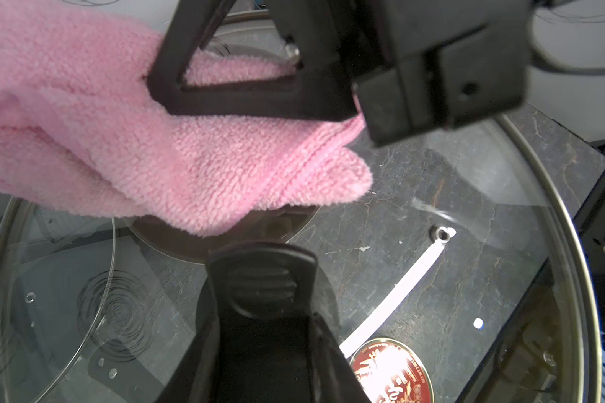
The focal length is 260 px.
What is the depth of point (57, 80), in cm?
9.1
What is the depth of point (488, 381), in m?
0.321
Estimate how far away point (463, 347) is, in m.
0.337
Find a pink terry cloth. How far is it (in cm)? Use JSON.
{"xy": [26, 99], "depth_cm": 8.5}
